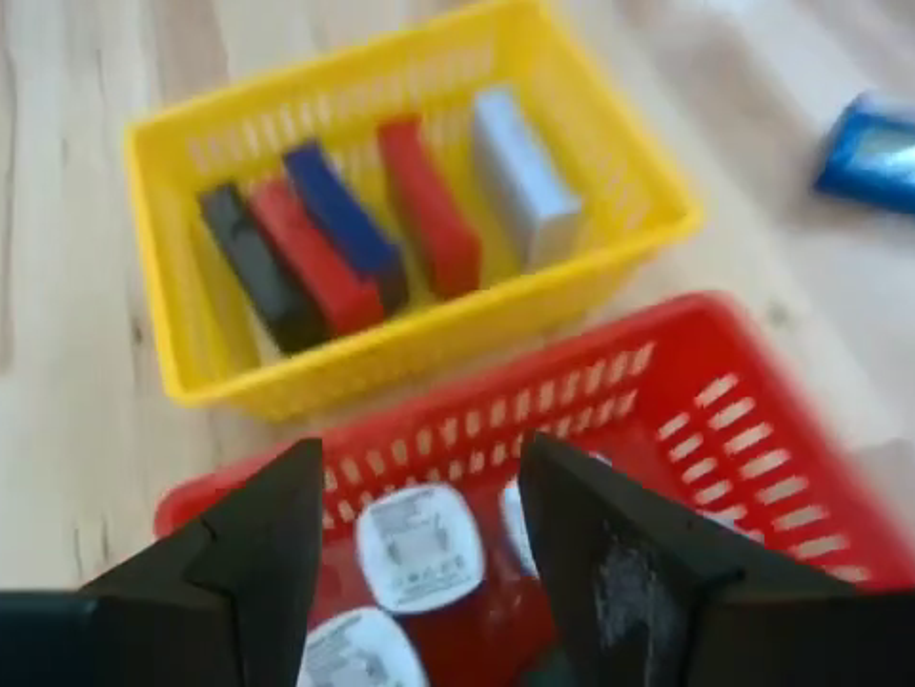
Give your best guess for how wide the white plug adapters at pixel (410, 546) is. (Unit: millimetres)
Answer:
Something like 31 millimetres.
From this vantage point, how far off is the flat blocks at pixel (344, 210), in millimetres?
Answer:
Its depth is about 210 millimetres.
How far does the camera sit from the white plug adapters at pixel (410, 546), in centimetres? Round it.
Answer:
It's 16 centimetres away.
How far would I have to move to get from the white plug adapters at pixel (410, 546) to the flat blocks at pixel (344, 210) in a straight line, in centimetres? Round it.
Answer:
Best guess: 11 centimetres.
